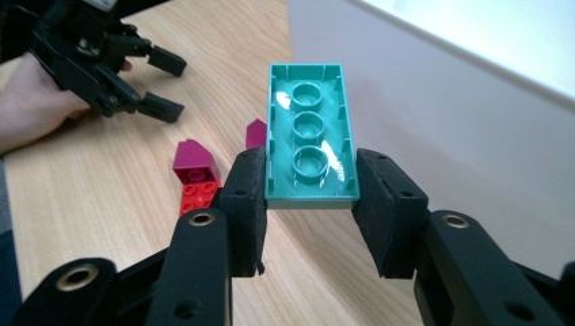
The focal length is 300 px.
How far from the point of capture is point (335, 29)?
171mm

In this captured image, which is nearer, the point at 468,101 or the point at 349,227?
the point at 468,101

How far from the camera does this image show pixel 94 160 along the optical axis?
0.292 m

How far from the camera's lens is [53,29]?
0.809ft

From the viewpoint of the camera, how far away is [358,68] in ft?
0.568

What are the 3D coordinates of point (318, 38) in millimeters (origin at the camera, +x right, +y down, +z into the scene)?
(20, -81, 191)

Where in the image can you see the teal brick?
(308, 136)

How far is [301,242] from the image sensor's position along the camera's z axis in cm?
22.4

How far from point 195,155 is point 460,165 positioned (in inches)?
7.46

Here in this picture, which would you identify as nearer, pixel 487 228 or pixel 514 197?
pixel 514 197

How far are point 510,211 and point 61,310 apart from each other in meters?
0.168

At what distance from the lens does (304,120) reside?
118 mm

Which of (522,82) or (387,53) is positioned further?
(387,53)

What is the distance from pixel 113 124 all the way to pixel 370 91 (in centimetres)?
28.2

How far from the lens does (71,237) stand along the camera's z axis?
243 millimetres

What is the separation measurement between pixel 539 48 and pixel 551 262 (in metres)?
0.192

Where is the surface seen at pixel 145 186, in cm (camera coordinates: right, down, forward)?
(-12.8, 2.2, 26.8)

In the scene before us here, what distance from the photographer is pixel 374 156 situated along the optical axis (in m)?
0.096
